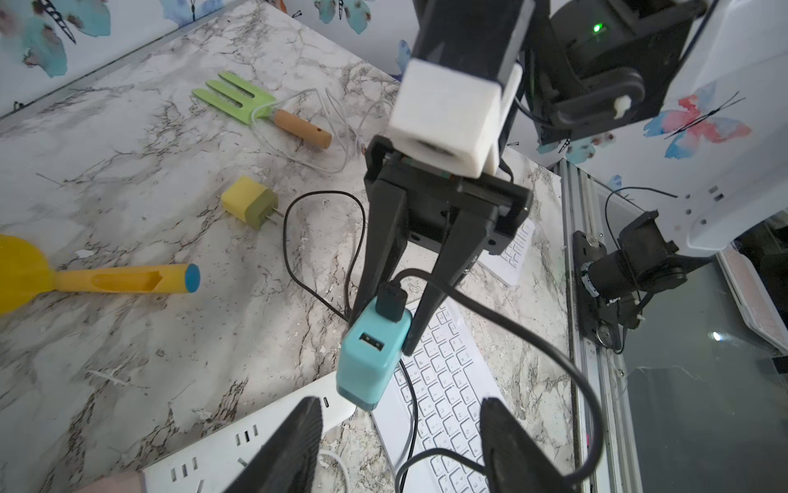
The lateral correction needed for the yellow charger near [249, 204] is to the left.
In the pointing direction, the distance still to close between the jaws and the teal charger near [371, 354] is three centimetres.
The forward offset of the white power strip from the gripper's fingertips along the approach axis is six centimetres.
